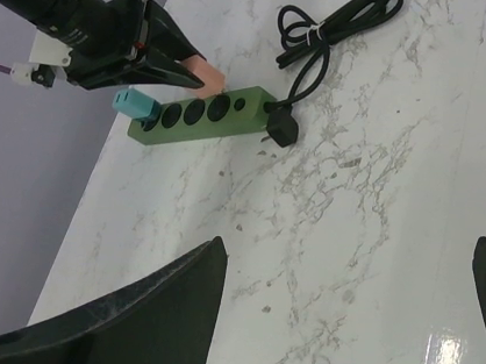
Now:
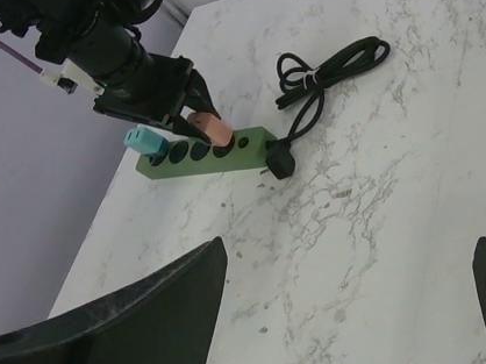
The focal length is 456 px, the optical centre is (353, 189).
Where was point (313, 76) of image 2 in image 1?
[317, 31]
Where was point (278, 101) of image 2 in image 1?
[279, 60]
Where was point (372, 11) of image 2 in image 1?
out of view
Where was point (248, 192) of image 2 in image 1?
[247, 160]
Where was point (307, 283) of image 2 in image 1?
[313, 260]
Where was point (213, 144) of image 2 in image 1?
[207, 107]
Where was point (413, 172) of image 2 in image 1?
[429, 140]
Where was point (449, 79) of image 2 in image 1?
[470, 35]
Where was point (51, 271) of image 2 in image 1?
[44, 241]
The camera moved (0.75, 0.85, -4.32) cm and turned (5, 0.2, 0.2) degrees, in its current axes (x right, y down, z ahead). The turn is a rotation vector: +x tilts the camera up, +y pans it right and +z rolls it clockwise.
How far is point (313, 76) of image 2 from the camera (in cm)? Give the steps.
In image 1: (317, 31)
Lens distortion: small
Without the rotation = (317, 31) rotated by (-5, -0.2, -0.2) degrees = (316, 74)
Parallax in x = 316 - 313 = 3 px, too small to triangulate
Depth by eye: about 57.5 cm
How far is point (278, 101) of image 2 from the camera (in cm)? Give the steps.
In image 1: (279, 60)
Lens distortion: small
Without the rotation = (279, 60) rotated by (-5, -0.2, -0.2) degrees = (279, 102)
Parallax in x = 279 - 278 = 1 px, too small to triangulate
Depth by eye: about 59.5 cm
